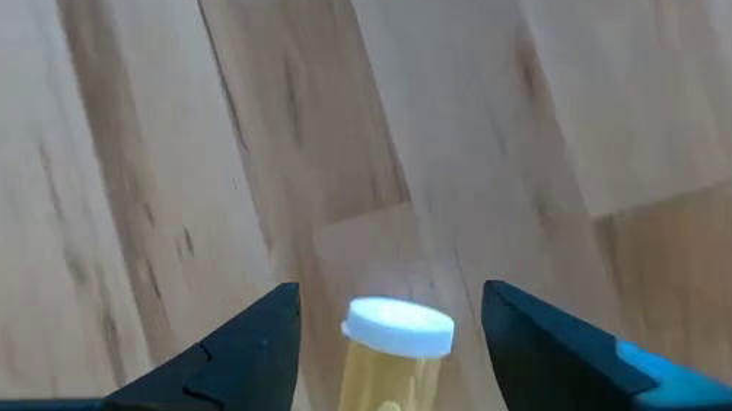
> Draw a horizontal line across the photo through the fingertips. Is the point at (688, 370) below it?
yes
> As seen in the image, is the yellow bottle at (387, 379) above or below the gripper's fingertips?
below
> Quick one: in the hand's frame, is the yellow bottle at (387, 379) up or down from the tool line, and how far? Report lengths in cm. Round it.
3 cm down
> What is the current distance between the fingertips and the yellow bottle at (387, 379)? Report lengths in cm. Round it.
~3 cm
